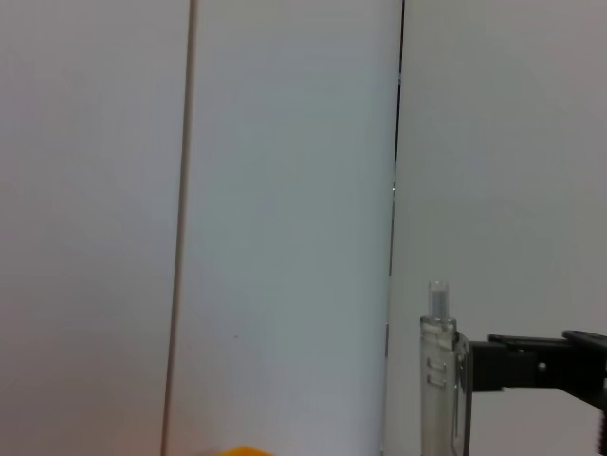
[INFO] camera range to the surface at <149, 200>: 0.431 meters
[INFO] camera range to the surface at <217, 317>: 0.496 meters
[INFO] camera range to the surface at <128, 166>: 0.414 meters
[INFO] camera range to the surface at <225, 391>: 0.507 meters
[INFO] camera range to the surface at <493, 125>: 0.724 meters
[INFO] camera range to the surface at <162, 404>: 0.448 meters
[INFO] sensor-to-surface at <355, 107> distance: 0.692 meters
